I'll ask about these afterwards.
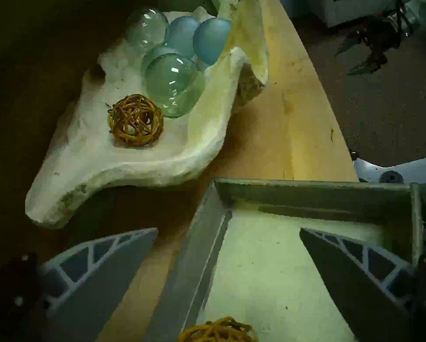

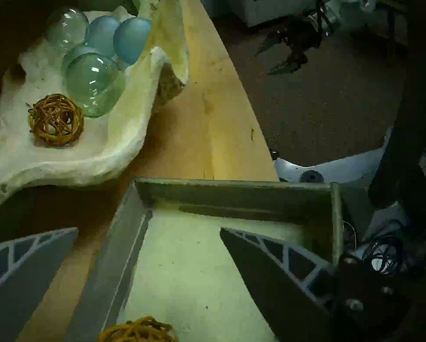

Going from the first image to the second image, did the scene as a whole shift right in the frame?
No

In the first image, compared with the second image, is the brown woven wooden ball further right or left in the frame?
Right

